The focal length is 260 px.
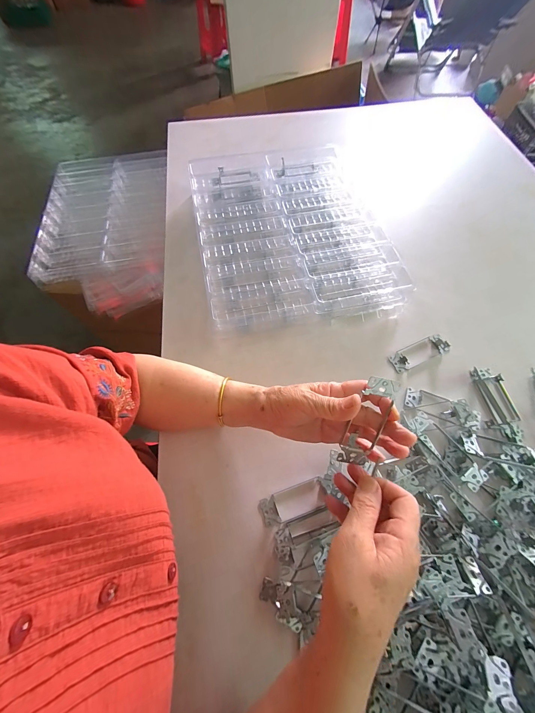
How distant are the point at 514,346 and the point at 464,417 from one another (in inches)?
7.23

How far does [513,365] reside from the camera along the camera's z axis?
42.5 cm

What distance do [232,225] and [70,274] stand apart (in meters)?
0.425

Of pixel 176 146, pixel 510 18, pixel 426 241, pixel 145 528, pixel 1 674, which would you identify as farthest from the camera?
pixel 510 18

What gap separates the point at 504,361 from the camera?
0.429 metres

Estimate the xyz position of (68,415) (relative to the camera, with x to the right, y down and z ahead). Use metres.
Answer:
(-0.174, 0.052, 0.229)

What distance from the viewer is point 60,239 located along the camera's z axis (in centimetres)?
65.4

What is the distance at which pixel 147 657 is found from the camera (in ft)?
0.667

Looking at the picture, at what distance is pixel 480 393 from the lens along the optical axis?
1.338ft

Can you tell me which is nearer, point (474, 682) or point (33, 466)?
point (33, 466)

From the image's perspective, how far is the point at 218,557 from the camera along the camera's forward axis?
0.333 m

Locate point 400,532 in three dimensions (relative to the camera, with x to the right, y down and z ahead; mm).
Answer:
(113, 150, 223)

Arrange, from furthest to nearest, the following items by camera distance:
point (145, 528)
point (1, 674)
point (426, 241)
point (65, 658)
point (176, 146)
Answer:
point (176, 146) → point (426, 241) → point (145, 528) → point (65, 658) → point (1, 674)

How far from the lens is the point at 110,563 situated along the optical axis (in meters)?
0.210

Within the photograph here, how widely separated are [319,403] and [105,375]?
24.6 cm

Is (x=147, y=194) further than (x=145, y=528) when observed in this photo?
Yes

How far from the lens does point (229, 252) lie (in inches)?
19.46

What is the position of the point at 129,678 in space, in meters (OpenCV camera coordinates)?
(-0.099, 0.231, 0.188)

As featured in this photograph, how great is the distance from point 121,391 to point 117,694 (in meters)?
0.244

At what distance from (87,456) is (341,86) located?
1.750 m

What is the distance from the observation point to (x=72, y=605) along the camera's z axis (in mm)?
182

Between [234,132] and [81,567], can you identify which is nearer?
[81,567]

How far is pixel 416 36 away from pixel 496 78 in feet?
1.937
